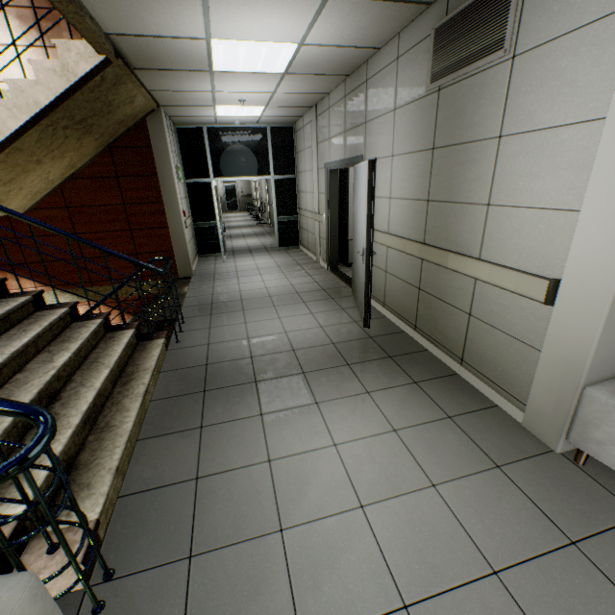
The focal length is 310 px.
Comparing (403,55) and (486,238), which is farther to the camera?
(403,55)

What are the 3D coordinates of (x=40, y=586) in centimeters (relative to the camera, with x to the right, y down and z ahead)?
(-99, 103, 114)

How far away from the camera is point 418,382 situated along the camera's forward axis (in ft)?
9.82

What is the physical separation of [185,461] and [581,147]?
3.28m

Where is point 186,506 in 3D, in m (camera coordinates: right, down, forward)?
(-0.76, 1.25, 1.93)

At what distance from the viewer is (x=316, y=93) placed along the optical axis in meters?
5.45

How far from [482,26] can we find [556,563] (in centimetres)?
349

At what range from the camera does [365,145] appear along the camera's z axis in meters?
4.43

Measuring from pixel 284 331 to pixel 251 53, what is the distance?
3381 millimetres

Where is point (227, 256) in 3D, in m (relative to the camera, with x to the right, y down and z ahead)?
(-2.29, -1.47, 8.79)

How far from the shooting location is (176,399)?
2922 millimetres

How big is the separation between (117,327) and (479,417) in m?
3.91

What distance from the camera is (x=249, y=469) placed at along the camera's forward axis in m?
2.17

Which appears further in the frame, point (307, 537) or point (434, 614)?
point (307, 537)

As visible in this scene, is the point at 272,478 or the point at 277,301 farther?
the point at 277,301

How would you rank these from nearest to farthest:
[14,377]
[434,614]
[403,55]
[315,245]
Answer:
1. [434,614]
2. [14,377]
3. [403,55]
4. [315,245]

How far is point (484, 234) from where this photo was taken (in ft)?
8.45

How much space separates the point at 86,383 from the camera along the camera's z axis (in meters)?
2.61

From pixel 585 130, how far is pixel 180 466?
336 centimetres

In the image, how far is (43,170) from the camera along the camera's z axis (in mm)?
4680

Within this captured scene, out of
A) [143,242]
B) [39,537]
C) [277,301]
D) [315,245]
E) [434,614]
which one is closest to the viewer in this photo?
[434,614]

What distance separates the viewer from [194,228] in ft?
27.7

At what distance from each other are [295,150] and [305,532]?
8645 millimetres
